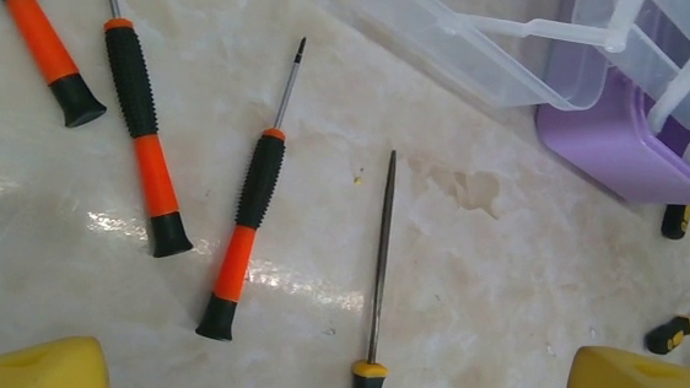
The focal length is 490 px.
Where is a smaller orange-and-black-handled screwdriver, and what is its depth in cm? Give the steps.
Position in the image: (270, 149)
Opposite edges: (244, 184), (272, 193)
Span in the image = √((272 - 244)² + (193 - 184)²) = 29 px
True span ≈ 1.3 cm
Distance from the camera = focal length · true span / span in the image = 490 · 1.3 / 29 = 22.0 cm
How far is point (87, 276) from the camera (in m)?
0.187
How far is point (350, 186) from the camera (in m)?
0.251
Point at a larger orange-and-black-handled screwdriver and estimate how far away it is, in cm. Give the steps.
Position in the image: (125, 57)
Opposite edges: (114, 79), (146, 70)
Span in the image = √((146 - 114)² + (79 - 70)²) = 33 px
True span ≈ 1.3 cm
Distance from the camera = focal length · true span / span in the image = 490 · 1.3 / 33 = 19.3 cm
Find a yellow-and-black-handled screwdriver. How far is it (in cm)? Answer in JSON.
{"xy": [666, 337], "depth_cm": 38.6}
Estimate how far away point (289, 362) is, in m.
0.229
